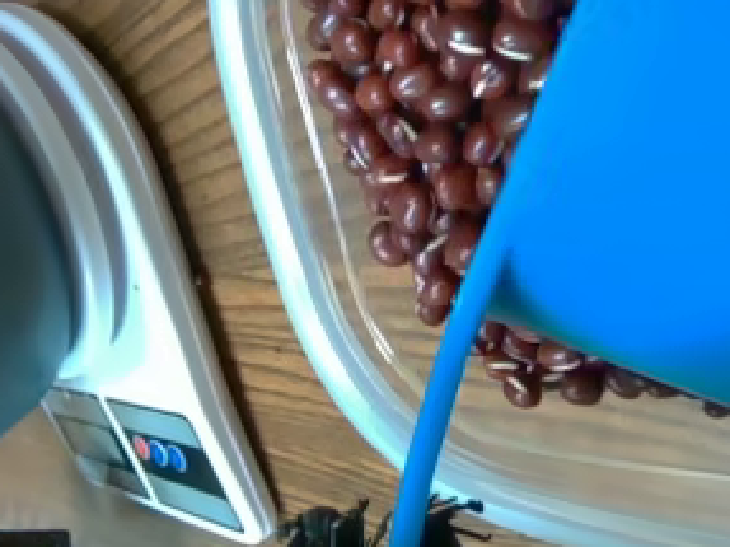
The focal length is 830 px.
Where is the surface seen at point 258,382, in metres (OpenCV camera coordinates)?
(-0.039, 0.040, 0.306)

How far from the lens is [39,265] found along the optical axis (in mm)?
269

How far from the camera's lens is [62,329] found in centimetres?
28.8

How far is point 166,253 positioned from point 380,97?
0.176m

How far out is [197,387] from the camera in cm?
30.0

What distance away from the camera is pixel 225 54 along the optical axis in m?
0.131

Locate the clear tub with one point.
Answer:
(281, 250)

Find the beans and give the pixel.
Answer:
(431, 3)

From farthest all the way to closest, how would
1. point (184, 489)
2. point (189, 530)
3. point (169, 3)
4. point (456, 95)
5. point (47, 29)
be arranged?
point (189, 530), point (184, 489), point (47, 29), point (169, 3), point (456, 95)

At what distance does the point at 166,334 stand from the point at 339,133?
0.178m

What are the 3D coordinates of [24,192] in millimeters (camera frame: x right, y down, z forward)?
(-108, -26, 265)

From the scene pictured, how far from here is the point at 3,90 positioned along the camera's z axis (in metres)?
0.273

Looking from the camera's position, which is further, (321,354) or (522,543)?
(522,543)

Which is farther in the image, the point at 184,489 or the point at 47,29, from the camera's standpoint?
the point at 184,489

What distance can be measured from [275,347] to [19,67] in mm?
128

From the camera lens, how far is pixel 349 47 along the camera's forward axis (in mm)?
131

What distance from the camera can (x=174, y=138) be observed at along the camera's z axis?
0.287 meters

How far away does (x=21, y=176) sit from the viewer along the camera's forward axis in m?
0.266

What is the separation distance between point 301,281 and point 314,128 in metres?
0.025
